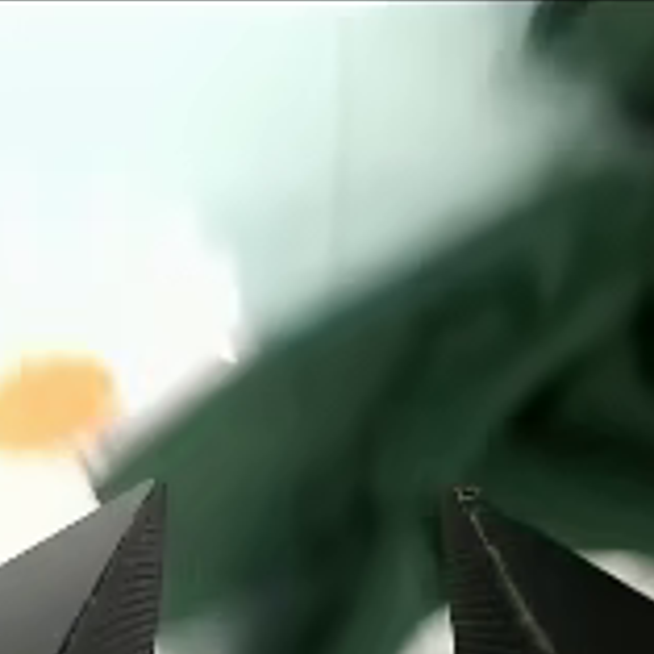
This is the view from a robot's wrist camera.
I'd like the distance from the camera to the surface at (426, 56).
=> 10.6 in.
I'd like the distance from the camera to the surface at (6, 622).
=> 2.8 in.
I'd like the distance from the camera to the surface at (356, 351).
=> 11.5 in.
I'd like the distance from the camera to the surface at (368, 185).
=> 10.9 in.
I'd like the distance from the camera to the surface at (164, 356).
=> 10.4 in.
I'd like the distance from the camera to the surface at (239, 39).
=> 9.5 in.
